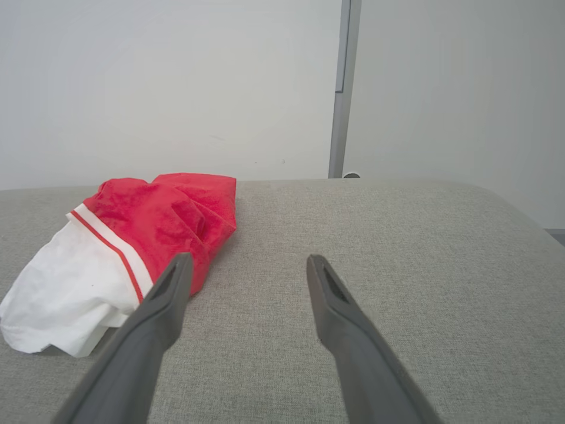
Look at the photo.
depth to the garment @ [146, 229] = 23.8cm
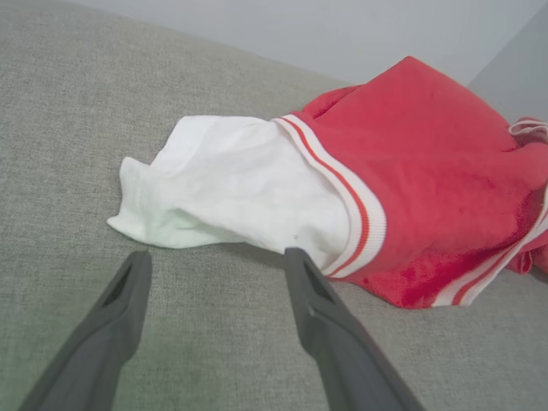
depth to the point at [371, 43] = 53.1cm
